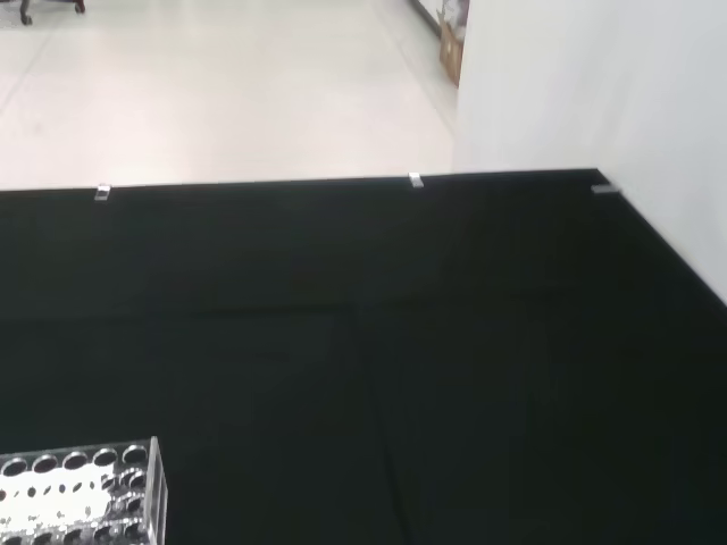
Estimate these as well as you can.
What's the camera depth reading for the point at (x=173, y=95)? (Unit: m)
~3.22 m
How far back from the lens is the rack? (Unit: m)
~0.57 m
For this image, is the point at (x=541, y=26) less than 3 m away from the camera?
yep
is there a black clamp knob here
nope
